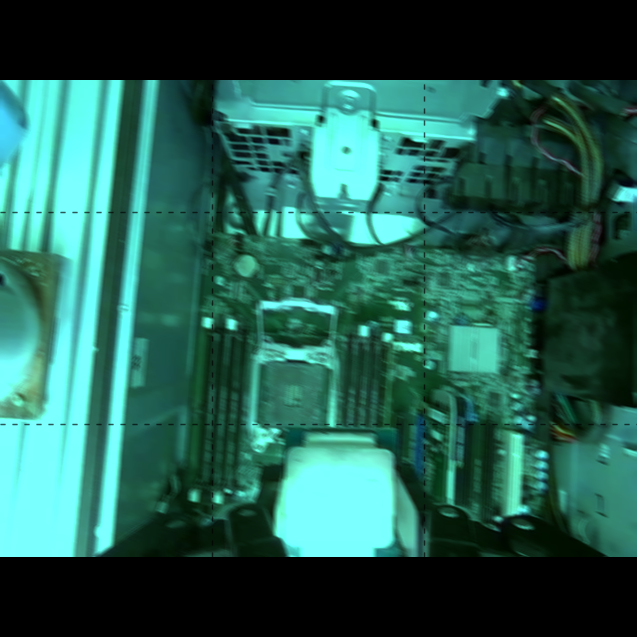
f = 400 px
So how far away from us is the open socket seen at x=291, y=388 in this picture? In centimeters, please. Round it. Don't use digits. thirty-five centimetres
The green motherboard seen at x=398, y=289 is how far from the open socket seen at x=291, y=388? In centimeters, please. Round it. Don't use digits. thirteen centimetres
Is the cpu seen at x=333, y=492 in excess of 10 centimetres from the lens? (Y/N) Y
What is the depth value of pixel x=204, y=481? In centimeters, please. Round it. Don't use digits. thirty-four centimetres
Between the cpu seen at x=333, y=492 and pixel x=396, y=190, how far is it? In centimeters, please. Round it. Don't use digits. thirty-one centimetres
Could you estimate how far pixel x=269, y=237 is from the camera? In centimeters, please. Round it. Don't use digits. thirty-six centimetres
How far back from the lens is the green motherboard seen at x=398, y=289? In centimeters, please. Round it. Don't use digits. thirty-six centimetres
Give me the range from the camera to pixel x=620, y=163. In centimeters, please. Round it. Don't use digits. thirty centimetres
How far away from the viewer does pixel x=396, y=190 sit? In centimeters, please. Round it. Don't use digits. thirty-eight centimetres
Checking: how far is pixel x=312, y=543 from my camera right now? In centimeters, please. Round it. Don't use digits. fifteen centimetres
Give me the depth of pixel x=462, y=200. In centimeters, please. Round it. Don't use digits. thirty centimetres
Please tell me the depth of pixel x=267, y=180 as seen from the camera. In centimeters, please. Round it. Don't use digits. thirty-eight centimetres
